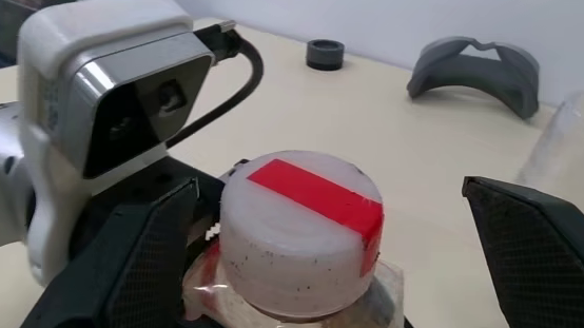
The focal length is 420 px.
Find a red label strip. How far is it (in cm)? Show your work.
Location: (320, 195)
Endpoints: (277, 159), (377, 245)
Size in pixels = √((377 - 277)² + (245 - 159)²) = 132 px
True size ≈ 3.4 cm
Depth = focal length × true size / size in pixels = 420 × 3.4 / 132 = 10.8 cm
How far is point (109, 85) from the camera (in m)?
0.104
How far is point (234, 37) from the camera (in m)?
0.166
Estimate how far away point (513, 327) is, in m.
0.083
